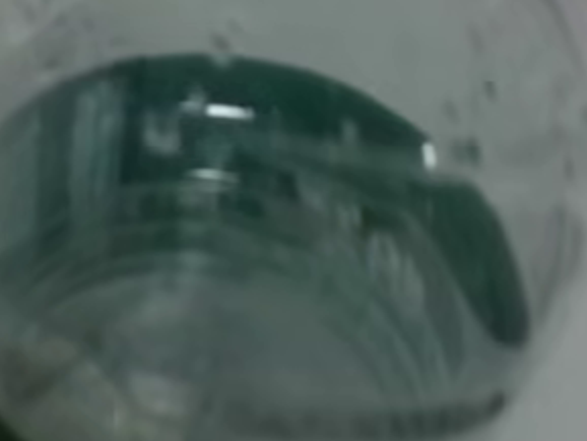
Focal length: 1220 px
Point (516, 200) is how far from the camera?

approximately 24.8 cm

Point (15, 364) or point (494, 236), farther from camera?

point (494, 236)

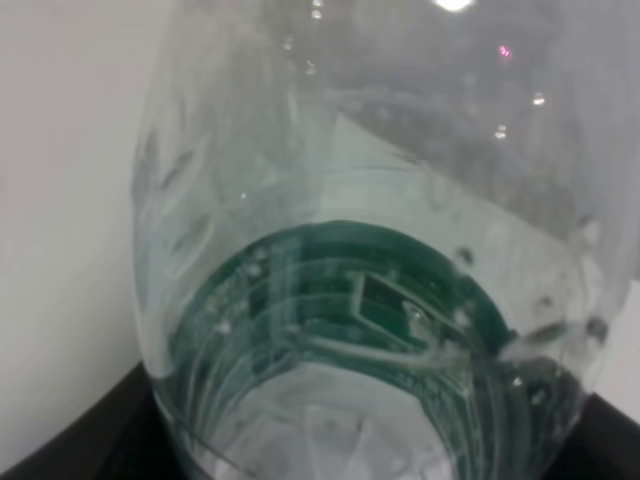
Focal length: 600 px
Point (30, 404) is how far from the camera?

approximately 23.7 cm

